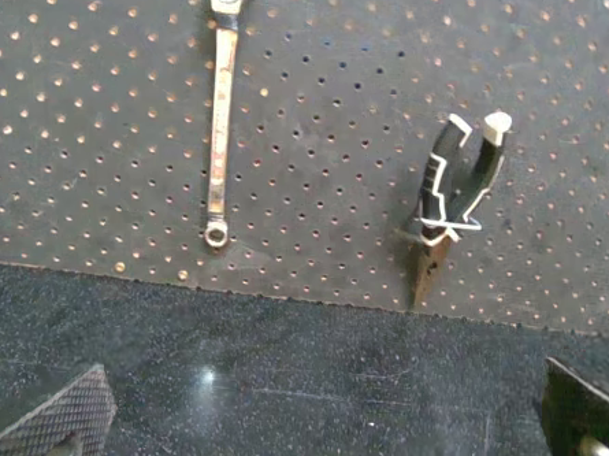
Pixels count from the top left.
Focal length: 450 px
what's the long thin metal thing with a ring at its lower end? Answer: It's a wrench.
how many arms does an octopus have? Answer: An octopus has eight arms.
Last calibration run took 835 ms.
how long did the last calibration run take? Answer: 835 ms
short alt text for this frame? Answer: Two hand tools on a perforated board
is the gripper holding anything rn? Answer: Nothing, it looks empty
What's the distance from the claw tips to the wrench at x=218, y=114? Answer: 25.4 centimeters, roughly.
